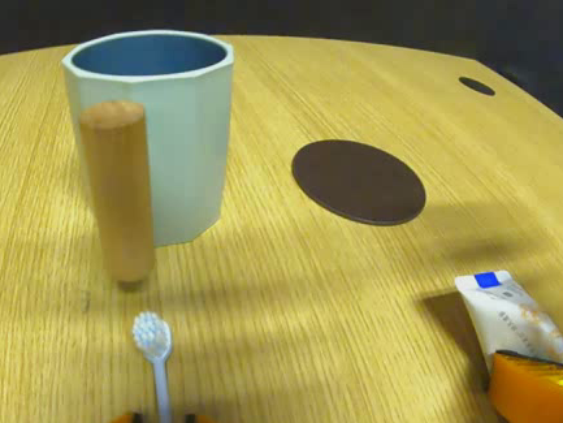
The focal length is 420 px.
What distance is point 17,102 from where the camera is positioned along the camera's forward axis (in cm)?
29.8

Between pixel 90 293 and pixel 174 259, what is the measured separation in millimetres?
45

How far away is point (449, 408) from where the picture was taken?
0.159m

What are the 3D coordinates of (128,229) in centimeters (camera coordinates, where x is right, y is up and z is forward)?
(-5.6, -0.7, 14.6)

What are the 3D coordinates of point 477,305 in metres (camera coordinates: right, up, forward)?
(0.095, -0.046, 0.177)

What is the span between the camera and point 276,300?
0.188 m

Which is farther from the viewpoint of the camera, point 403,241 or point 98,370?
point 403,241

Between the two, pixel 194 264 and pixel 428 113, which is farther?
pixel 428 113

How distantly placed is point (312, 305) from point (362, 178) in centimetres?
11.3

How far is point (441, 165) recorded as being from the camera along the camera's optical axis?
306 mm

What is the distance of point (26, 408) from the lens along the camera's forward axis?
4.80 inches

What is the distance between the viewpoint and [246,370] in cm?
15.8

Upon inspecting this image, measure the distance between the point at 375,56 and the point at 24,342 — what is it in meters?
0.505

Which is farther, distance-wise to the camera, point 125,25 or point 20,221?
point 125,25

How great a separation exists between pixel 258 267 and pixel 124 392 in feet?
0.303

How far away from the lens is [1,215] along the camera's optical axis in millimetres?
196

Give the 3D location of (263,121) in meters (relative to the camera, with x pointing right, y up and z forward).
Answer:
(-0.011, 0.076, 0.308)

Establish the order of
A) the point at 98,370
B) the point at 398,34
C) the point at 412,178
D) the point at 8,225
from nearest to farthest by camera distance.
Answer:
the point at 98,370 → the point at 8,225 → the point at 412,178 → the point at 398,34

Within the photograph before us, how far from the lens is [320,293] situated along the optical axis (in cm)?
19.5

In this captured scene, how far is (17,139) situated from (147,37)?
147 millimetres

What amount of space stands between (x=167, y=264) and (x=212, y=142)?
0.070 meters

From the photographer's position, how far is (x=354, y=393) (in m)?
0.158

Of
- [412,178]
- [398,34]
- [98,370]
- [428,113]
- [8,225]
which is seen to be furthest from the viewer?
[398,34]
